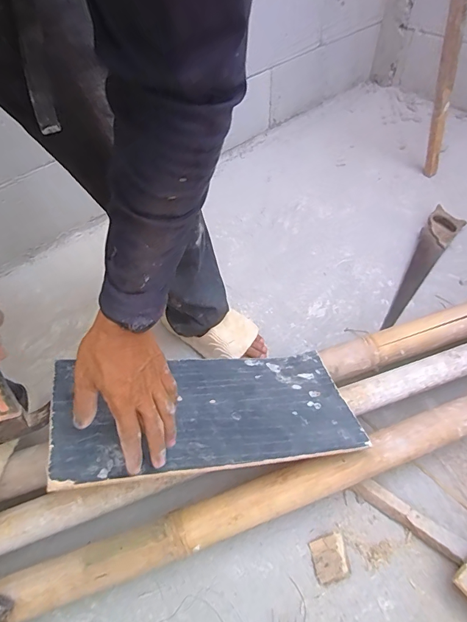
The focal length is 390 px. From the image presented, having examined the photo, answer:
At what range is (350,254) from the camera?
105.9 centimetres

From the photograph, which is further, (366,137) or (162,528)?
(366,137)

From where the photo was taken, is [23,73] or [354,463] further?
[354,463]

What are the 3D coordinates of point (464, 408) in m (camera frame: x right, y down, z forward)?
(0.395, 0.167, 0.668)

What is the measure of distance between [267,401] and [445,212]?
2.761ft

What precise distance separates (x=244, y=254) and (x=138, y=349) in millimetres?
684

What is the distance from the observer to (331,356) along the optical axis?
73.3 cm

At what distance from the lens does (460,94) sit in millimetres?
1453

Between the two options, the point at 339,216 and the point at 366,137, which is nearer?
the point at 339,216

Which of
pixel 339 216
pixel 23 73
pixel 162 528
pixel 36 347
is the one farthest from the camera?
pixel 339 216

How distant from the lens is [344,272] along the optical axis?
1.014m

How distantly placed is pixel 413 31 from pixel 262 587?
1.839m

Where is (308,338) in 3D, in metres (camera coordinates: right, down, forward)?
(0.170, 0.062, 0.889)

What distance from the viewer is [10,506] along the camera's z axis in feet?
1.972

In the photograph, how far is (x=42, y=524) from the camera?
58.2 centimetres

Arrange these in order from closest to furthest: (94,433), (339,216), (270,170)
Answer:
(94,433) < (339,216) < (270,170)

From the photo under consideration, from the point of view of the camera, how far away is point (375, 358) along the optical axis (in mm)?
743

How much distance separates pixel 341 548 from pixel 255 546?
0.450 ft

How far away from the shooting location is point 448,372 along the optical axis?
2.325ft

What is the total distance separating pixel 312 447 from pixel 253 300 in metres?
0.461

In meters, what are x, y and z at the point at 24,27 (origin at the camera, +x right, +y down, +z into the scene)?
(-0.205, -0.280, 0.384)

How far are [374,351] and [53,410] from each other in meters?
0.552

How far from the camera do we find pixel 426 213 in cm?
113.4
